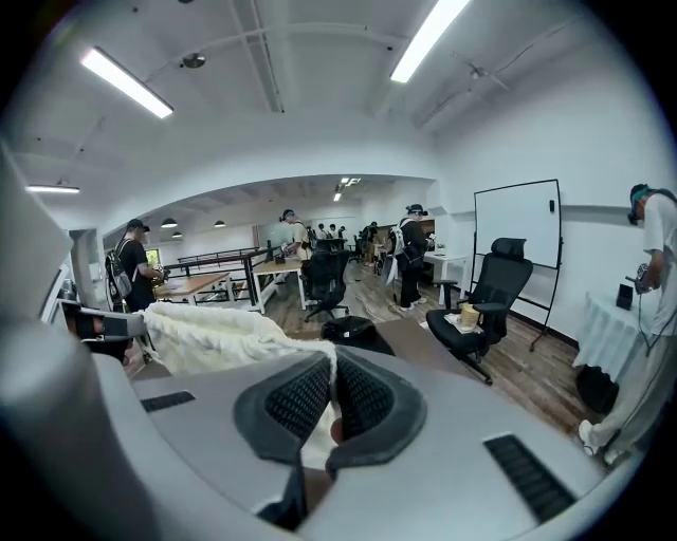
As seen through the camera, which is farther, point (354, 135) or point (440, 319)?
point (354, 135)

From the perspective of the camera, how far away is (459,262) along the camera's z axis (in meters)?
2.393

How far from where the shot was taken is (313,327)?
2.008 meters

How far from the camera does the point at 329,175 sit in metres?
2.318

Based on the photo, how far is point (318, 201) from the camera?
4.893m

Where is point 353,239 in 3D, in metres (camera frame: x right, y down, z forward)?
(0.576, -0.928, 5.285)

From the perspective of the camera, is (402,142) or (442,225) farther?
(442,225)

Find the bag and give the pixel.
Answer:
[212,336]

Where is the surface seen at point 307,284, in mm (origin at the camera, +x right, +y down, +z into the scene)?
(-407, 249, 2174)

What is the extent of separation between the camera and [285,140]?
2.051m

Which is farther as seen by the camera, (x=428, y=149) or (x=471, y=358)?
(x=428, y=149)

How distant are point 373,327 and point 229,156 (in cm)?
307.3

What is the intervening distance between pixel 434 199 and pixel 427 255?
3.642ft

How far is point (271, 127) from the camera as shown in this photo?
6.443ft

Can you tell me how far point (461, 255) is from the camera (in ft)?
7.639

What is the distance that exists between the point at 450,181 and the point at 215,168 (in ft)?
13.028

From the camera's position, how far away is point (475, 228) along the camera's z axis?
1848mm

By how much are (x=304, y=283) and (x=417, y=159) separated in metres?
2.862
